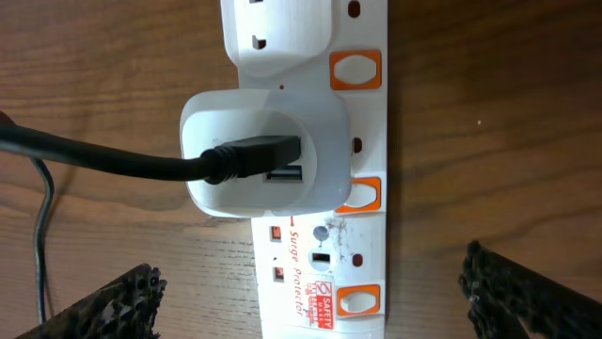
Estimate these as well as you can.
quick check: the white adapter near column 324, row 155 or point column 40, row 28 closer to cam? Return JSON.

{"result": "white adapter near column 324, row 155"}

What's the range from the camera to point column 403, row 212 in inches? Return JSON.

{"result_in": 6.1}

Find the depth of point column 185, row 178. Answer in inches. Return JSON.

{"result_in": 2.6}

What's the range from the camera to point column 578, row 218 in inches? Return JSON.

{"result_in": 5.4}

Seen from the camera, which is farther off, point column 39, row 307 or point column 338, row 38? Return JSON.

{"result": "point column 39, row 307"}

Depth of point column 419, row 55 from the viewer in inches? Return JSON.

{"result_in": 5.4}

